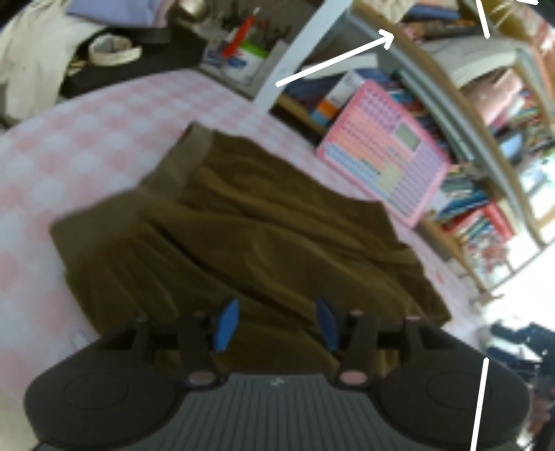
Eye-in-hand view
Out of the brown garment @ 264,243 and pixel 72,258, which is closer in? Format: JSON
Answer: {"value": "pixel 72,258"}
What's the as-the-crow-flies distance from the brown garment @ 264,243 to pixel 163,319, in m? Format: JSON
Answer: {"value_m": 0.101}
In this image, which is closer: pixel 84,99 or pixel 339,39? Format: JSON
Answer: {"value": "pixel 84,99"}
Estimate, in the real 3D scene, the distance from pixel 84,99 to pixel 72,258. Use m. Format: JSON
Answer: {"value_m": 0.263}
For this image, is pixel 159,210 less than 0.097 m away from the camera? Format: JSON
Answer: {"value": false}
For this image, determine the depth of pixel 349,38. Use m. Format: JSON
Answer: {"value_m": 0.574}
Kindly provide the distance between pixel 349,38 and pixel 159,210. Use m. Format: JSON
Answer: {"value_m": 0.756}
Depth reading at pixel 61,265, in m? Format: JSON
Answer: {"value_m": 0.136}
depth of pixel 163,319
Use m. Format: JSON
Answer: {"value_m": 0.135}
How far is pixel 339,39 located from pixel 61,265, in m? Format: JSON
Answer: {"value_m": 0.825}
